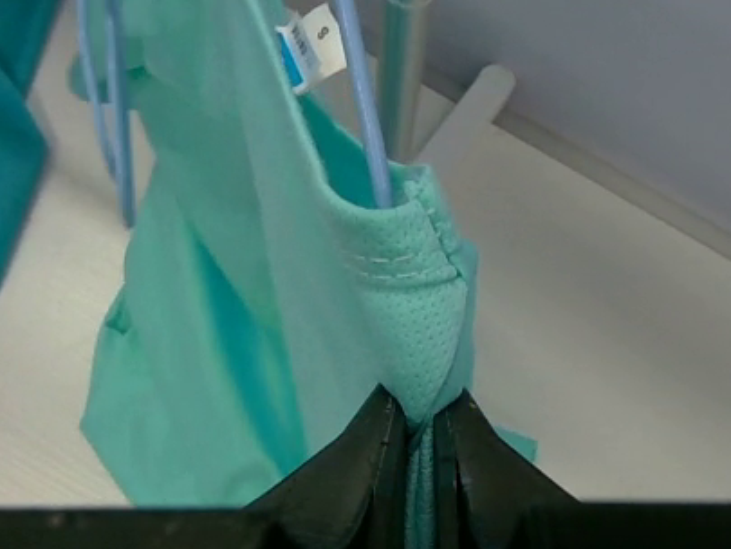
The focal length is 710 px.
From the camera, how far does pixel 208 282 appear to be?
0.448 m

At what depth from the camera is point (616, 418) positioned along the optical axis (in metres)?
0.519

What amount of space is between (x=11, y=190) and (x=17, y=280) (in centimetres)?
6.5

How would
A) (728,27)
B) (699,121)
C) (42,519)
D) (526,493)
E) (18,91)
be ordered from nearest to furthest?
(42,519)
(526,493)
(728,27)
(699,121)
(18,91)

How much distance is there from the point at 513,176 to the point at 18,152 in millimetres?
379

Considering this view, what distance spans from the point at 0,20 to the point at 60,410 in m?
0.317

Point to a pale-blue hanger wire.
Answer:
(351, 35)

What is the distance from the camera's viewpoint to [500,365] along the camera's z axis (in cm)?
52.6

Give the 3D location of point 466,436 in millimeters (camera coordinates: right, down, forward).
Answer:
(15, 25, 107)

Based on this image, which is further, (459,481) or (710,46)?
(710,46)

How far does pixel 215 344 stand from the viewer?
45.4cm

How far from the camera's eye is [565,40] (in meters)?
0.534

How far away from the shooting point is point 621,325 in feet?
1.797

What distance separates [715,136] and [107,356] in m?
0.469

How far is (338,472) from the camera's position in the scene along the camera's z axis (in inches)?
3.67

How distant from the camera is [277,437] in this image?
444 mm

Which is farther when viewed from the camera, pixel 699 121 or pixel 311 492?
pixel 699 121

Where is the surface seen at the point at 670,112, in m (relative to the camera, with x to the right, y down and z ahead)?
(0.235, -0.124, 0.532)
